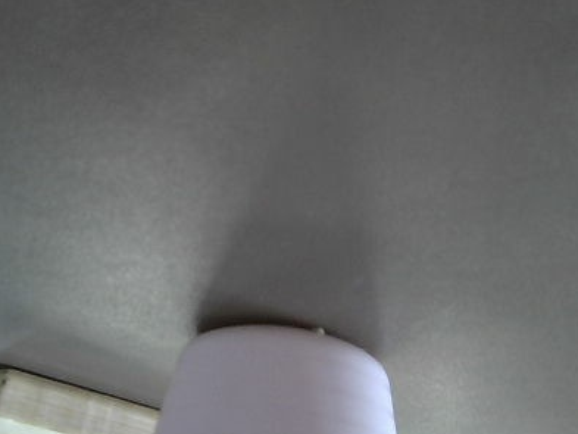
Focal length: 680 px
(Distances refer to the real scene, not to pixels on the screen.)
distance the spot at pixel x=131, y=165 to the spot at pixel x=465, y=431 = 175 mm.
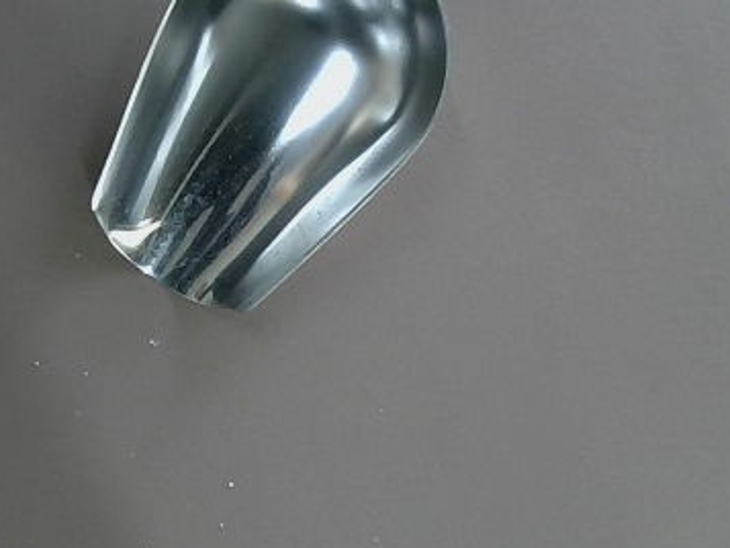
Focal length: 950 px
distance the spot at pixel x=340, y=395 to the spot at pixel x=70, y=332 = 105 mm.
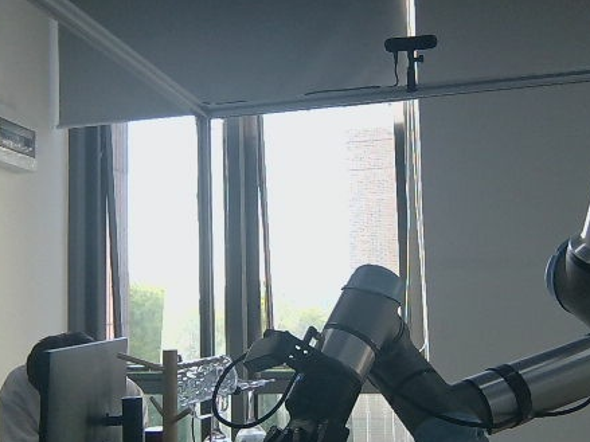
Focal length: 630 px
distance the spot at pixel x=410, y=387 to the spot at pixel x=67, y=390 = 654 mm.
